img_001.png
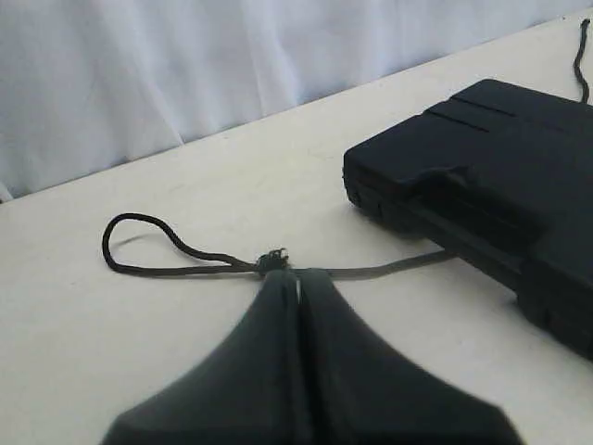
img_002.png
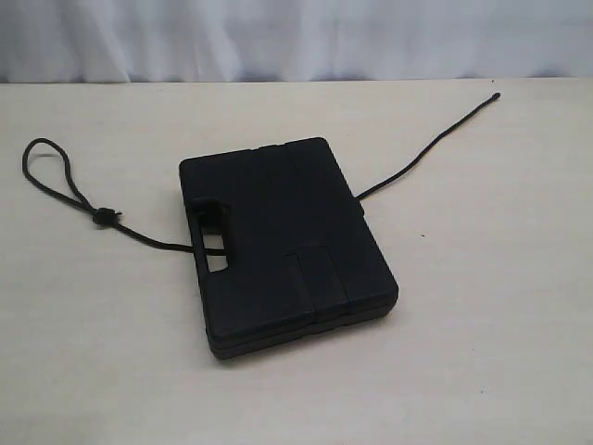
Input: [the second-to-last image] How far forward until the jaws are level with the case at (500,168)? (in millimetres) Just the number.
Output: 250
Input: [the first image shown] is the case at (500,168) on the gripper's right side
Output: Yes.
